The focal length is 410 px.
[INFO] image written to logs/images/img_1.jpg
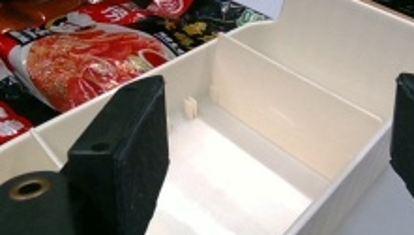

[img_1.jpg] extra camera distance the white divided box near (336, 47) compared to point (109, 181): 205 millimeters.
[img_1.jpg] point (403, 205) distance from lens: 251 millimeters.
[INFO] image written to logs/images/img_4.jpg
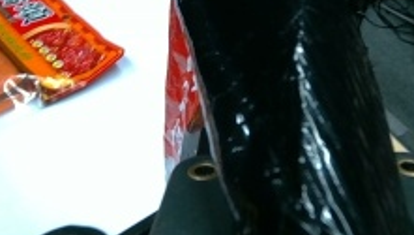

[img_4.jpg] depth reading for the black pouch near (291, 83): 59 millimeters.
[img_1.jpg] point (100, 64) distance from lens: 287 millimeters.
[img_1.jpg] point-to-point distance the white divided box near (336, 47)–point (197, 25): 144 millimeters.
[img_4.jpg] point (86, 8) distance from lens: 452 millimeters.
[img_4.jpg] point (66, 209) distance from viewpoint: 306 millimeters.
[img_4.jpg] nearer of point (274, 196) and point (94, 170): Point (274, 196).
